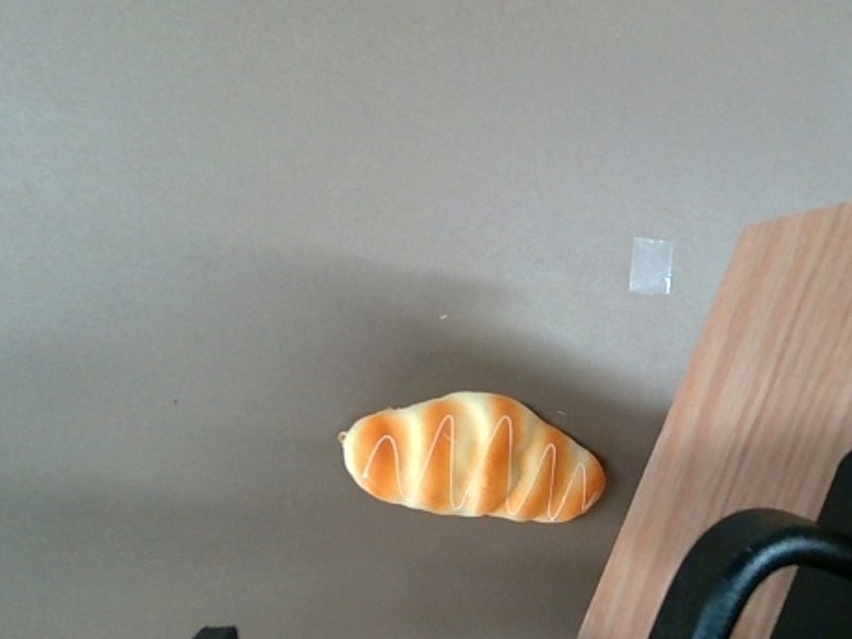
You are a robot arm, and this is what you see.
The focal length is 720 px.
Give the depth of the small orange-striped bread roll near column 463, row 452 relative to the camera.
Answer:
13.4 in, roughly.
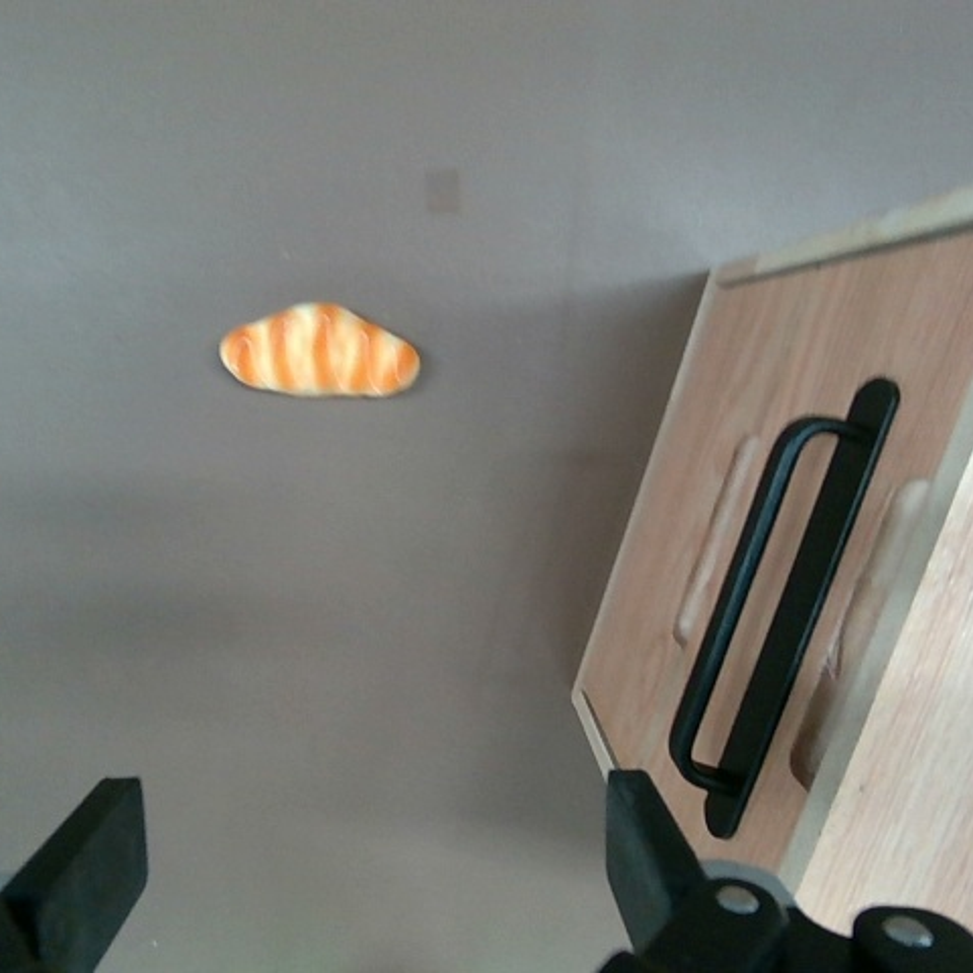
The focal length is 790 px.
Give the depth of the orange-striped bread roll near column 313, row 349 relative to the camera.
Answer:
20.8 in, roughly.
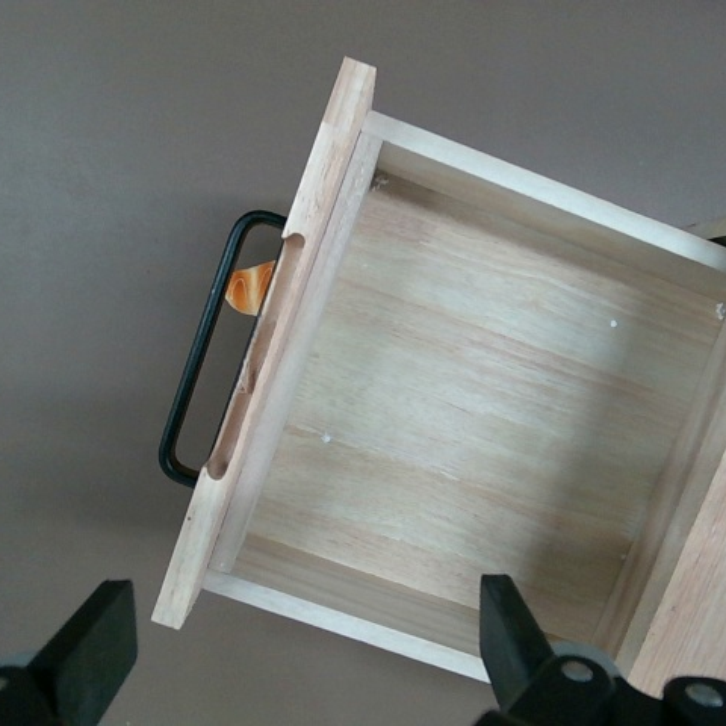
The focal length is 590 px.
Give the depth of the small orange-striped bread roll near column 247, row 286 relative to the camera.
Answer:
22.2 in, roughly.
